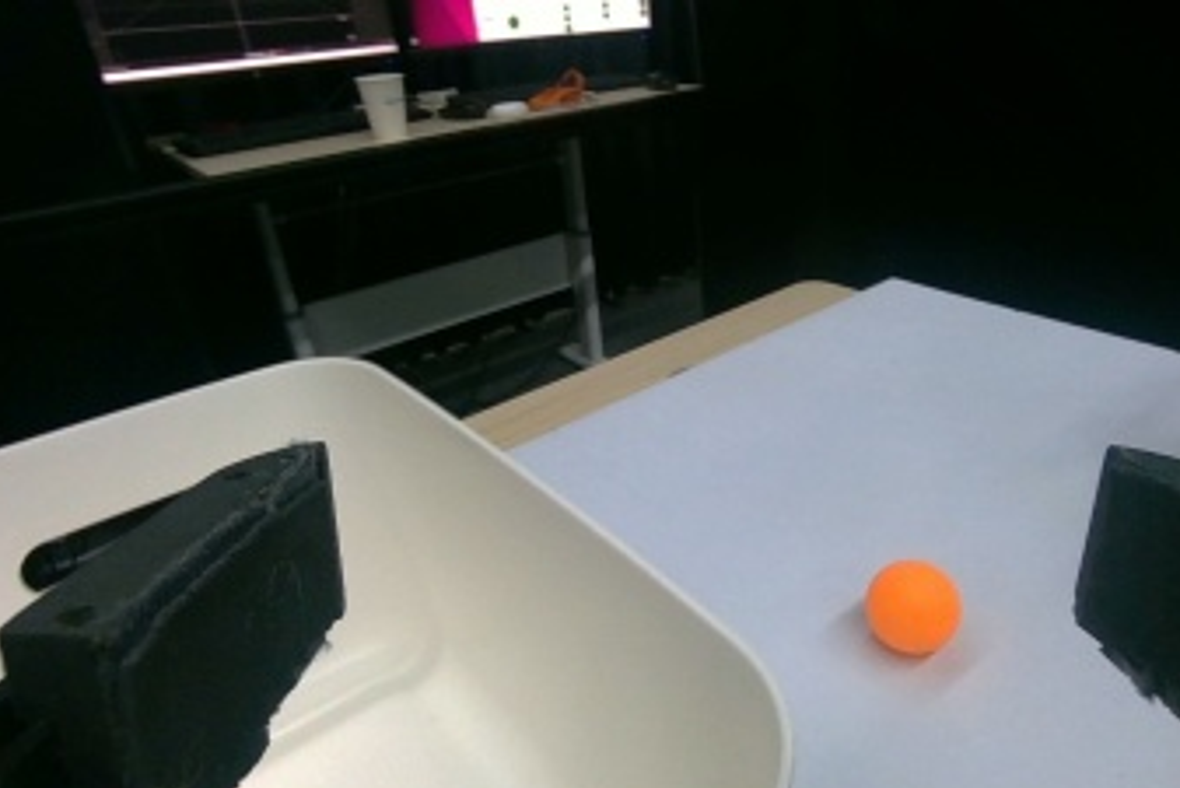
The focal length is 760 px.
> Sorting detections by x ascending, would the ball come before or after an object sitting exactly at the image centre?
after
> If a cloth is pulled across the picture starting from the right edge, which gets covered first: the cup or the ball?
the ball
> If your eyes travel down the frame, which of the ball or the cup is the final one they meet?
the ball
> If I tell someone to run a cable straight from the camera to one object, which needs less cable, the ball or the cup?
the ball
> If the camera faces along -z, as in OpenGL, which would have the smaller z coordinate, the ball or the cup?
the cup
